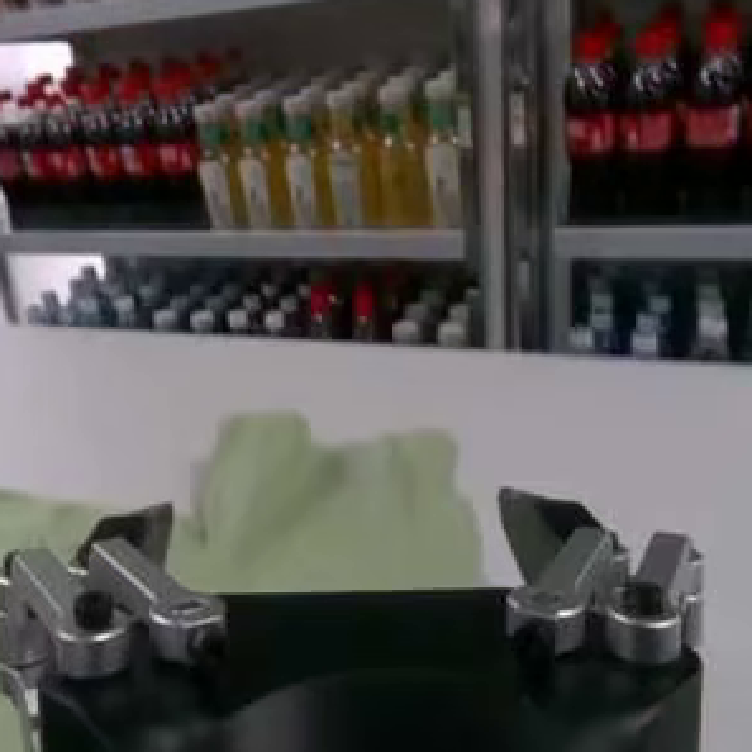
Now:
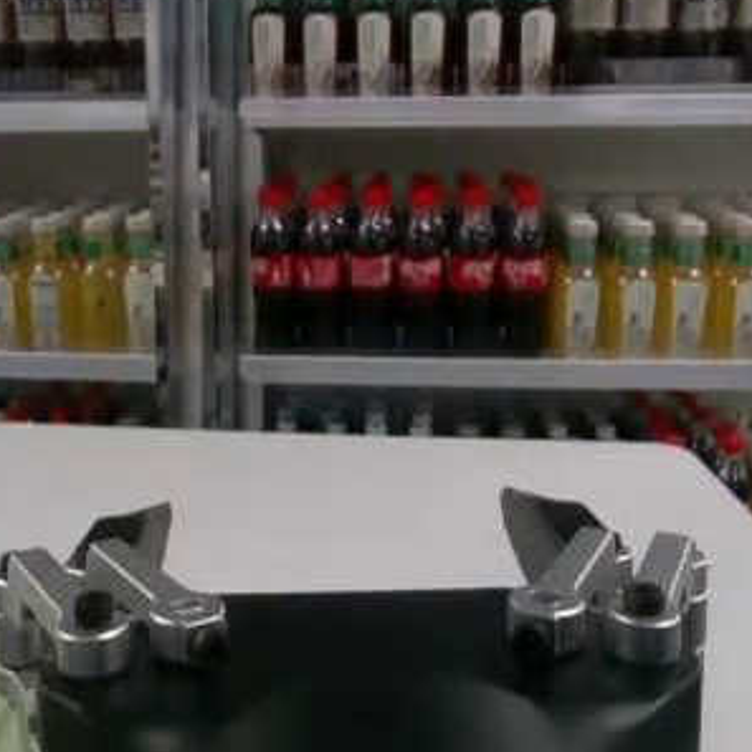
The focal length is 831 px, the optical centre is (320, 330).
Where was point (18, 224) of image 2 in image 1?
[314, 99]
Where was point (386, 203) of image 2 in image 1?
[733, 39]
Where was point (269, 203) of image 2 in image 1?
[585, 52]
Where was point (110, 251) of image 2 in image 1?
[408, 122]
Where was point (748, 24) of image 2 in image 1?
out of view
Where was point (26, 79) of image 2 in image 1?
out of view
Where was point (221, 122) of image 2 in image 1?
out of view
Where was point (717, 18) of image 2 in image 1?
out of view
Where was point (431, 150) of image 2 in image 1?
out of view
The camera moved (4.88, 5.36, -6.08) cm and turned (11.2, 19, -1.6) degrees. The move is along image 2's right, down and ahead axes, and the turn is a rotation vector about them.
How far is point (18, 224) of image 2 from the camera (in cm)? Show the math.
In image 1: (314, 99)
Lens distortion: small
Corrected for the turn = (314, 99) rotated by (-11.2, -19, 1.6) degrees = (36, 256)
Shift in y = 256 - 224 = 32 px
Pixels from centre = 256 - 330 = -74 px
Depth = (focal length · move down - pixels from centre · move ahead) / shift = (831 · 5.36 - (-74) · (-6.08)) / 32 = (4454.16 - 449.92) / 32 = 4004.24 / 32 = 125.1 cm
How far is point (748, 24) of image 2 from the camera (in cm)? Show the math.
In image 1: out of view, so can't triangulate
Estimated depth ≈ 108.4 cm
